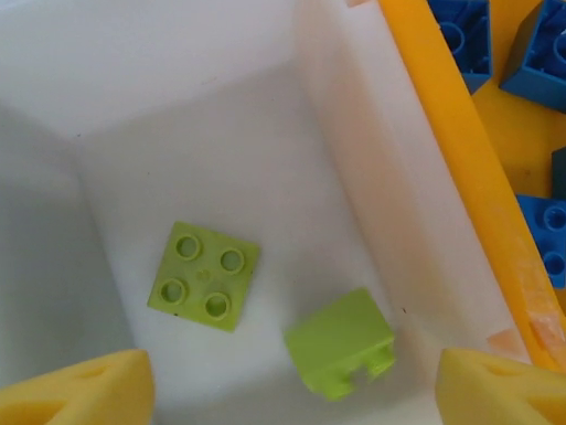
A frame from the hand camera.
> Based on this photo, what's the distance between the spot at pixel x=33, y=352 and the white bin at x=164, y=75 (mm)?
101 mm
> how far away is the spot at pixel x=126, y=414 from the camera in this shot
I need it in mm.
81 mm
> Distance of the spot at pixel x=462, y=225 relative to the spot at pixel x=543, y=320 (mm)?
27 mm
> Tell me the distance from the viewpoint to the spot at pixel x=33, y=352. I need it in mm.
109 mm
> Roughly how far is the spot at pixel x=556, y=83 from the spot at pixel x=363, y=91 in the actual scene (mm)?
96 mm
> Work out whether the white bin at x=164, y=75 or the spot at pixel x=363, y=91 is the more distant one.
The white bin at x=164, y=75
> At what distance from the camera does the spot at pixel x=543, y=320 appear (mm)?
93 mm
